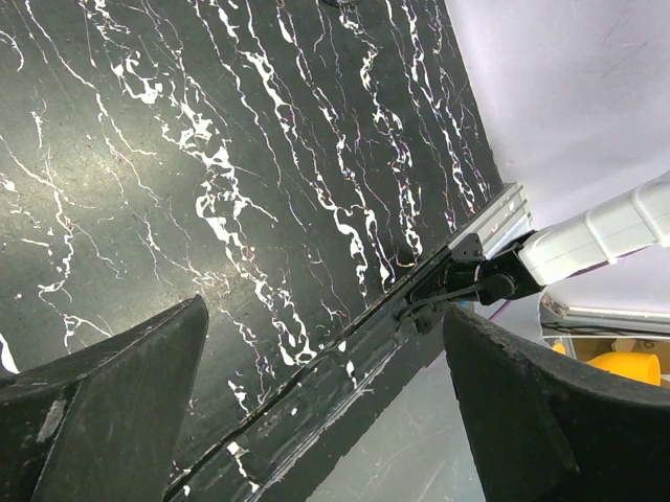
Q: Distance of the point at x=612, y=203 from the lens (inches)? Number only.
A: 16.5
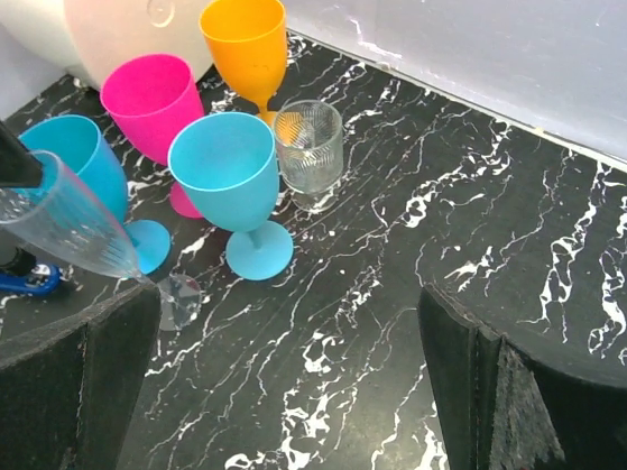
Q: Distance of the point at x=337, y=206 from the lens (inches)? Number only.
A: 20.1
